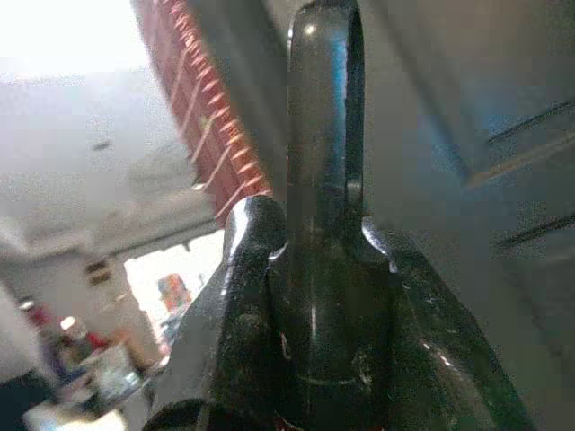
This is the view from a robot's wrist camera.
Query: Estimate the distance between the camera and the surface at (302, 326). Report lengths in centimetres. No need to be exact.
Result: 6 cm
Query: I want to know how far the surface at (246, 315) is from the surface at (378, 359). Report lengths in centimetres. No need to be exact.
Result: 2 cm
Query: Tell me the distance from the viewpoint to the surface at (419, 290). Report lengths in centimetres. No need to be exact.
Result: 6 cm
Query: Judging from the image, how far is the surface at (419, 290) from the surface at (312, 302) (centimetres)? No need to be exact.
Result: 2 cm
